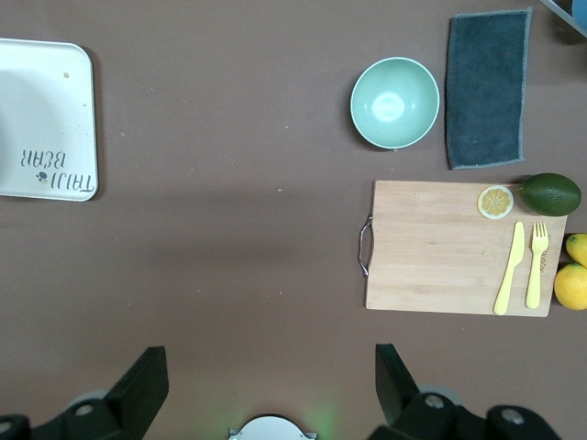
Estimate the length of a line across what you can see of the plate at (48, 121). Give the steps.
True size ≈ 26.6 cm
Edges: (49, 42), (49, 198)
Size in the image = 198 - 42 = 156 px
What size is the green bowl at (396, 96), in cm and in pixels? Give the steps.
True size ≈ 13.4 cm
Edges: (362, 135), (427, 70)
Size in the image = √((427 - 362)² + (135 - 70)²) = 92 px
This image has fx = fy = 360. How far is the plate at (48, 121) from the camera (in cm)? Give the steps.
Depth = focal length · true size / size in the image = 360 · 26.6 / 156 = 61.4 cm
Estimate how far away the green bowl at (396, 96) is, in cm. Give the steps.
Depth = focal length · true size / size in the image = 360 · 13.4 / 92 = 52.4 cm
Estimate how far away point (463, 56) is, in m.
0.561
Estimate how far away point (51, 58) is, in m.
0.594
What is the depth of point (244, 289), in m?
0.668
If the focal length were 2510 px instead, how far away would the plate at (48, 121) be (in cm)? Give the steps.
Depth = focal length · true size / size in the image = 2510 · 26.6 / 156 = 428.0 cm
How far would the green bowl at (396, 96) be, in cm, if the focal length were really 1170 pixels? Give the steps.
Depth = focal length · true size / size in the image = 1170 · 13.4 / 92 = 170.4 cm
